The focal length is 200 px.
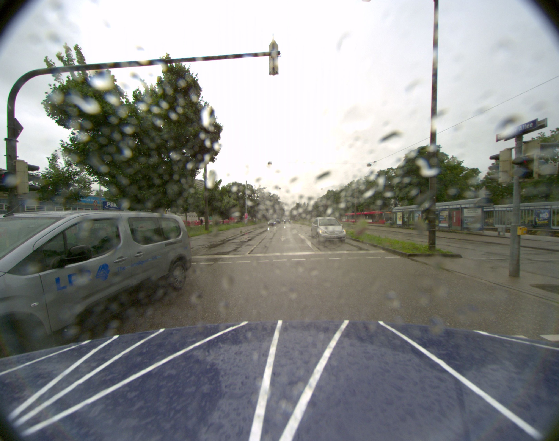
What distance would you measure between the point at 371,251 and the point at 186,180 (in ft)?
39.3

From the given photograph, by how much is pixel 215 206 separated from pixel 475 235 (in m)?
26.0

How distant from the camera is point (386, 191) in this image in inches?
2319

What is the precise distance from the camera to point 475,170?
60.3 meters

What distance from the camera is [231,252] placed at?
33.8 feet

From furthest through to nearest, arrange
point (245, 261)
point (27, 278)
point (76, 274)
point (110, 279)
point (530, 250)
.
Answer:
point (530, 250)
point (245, 261)
point (110, 279)
point (76, 274)
point (27, 278)

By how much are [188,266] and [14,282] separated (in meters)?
3.24

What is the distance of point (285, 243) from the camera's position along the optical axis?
1338 centimetres

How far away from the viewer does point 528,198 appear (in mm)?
42745

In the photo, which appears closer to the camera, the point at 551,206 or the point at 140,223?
the point at 140,223

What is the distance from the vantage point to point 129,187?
456 inches

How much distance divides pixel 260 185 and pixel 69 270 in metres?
61.3

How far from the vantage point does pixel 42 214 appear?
25991mm

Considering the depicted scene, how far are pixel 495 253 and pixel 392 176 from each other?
2651 inches

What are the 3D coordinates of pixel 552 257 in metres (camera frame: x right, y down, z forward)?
(11.53, 1.48, 8.33)

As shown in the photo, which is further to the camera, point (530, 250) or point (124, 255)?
point (530, 250)

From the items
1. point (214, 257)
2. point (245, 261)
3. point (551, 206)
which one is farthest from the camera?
point (551, 206)

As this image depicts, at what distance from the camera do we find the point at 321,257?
26.9 ft

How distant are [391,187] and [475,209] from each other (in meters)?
50.7

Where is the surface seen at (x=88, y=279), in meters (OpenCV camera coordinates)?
(-2.45, 0.72, 2.50)

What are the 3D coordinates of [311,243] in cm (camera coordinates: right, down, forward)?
(203, 134, 1306)

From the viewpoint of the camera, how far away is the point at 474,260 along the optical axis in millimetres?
7441

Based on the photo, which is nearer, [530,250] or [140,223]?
[140,223]
